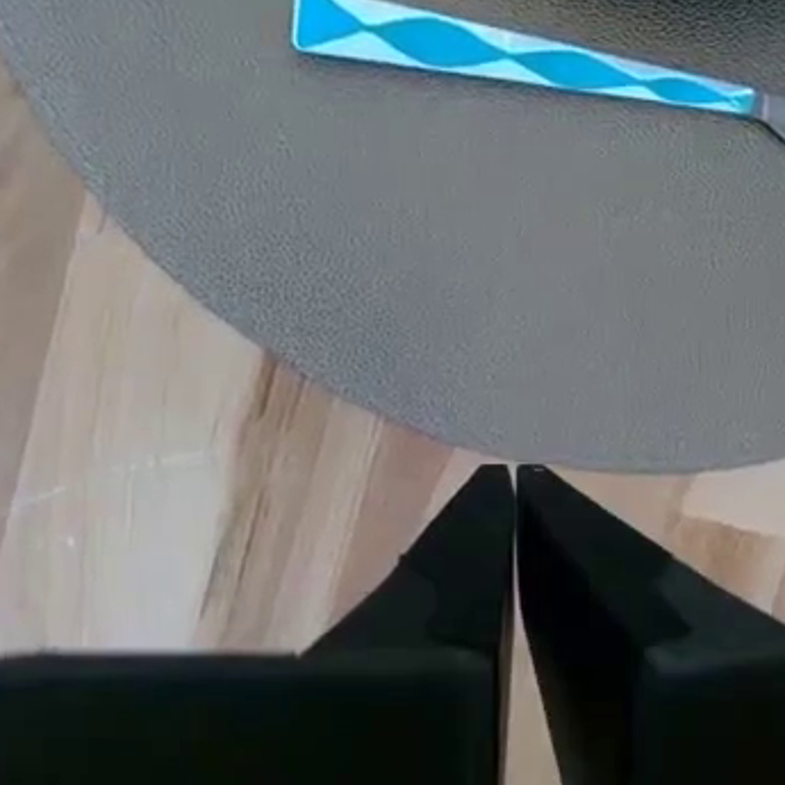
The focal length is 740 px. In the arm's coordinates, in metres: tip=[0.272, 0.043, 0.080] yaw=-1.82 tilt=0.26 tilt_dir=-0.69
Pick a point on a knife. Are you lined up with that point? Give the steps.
Knife: pixel (672, 87)
Spot straight below the gripper: (441, 407)
Error right in the picture ~ 0.062 m
Error up in the picture ~ 0.086 m
Picture right, in the arm's axes = (cos(yaw), sin(yaw)) = (cos(-1.82), sin(-1.82)) = (-0.247, -0.969)
Picture up, in the arm's axes = (-sin(yaw), cos(yaw)) = (0.969, -0.247)
Move = error right * picture right + error up * picture up = 0.062 * (-0.247, -0.969) + 0.086 * (0.969, -0.247) = (0.068, -0.081) m
New position = tip + move = (0.272, 0.043) + (0.068, -0.081) = (0.340, -0.038) m
Length of the move = sqrt(0.068**2 + (-0.081)**2) = 0.106 m
Lined up (within 0.02 m)? 0.106 >= 0.02, so no
